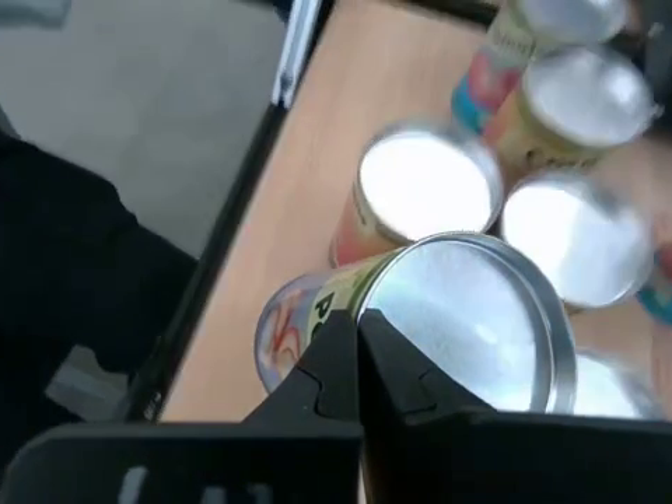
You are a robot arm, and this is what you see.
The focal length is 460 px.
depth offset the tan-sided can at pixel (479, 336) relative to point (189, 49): -116.3 cm
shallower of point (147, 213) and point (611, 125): point (611, 125)
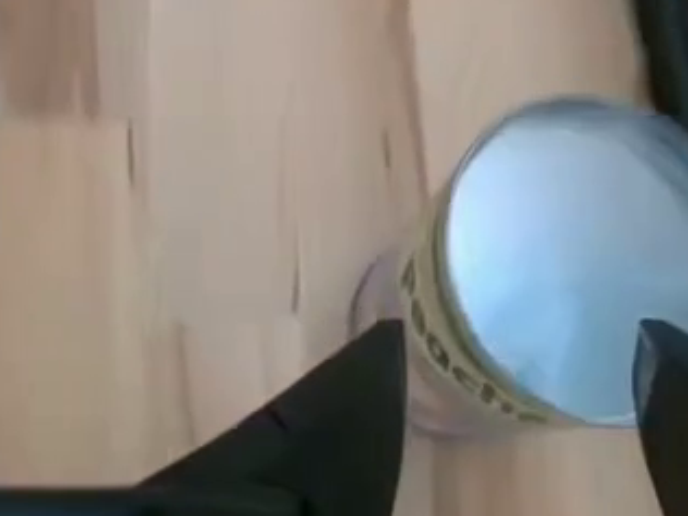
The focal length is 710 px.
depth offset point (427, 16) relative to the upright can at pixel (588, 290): 12.6 cm
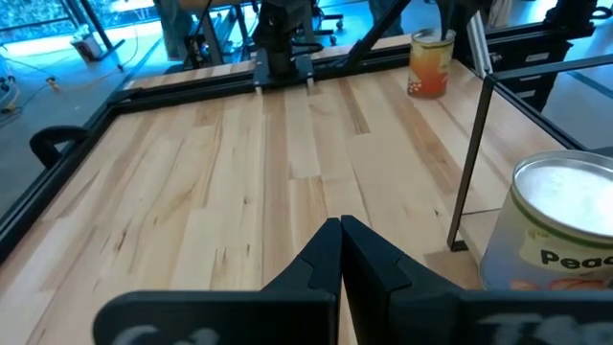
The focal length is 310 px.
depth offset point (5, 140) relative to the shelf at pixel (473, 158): 209.7 cm
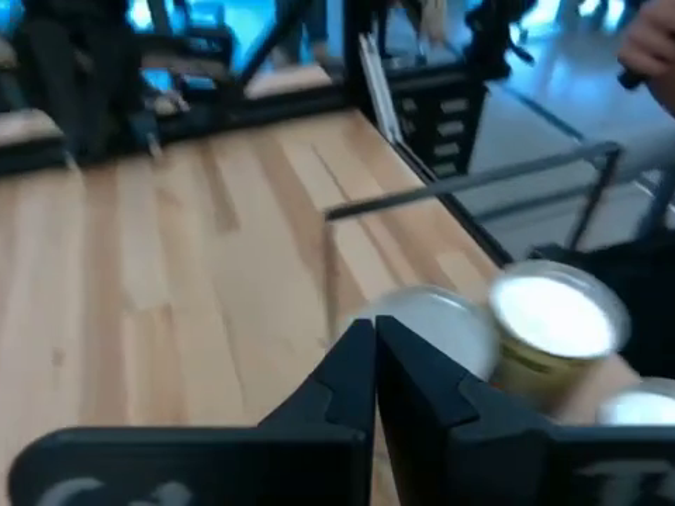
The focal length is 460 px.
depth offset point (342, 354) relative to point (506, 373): -16.2 cm
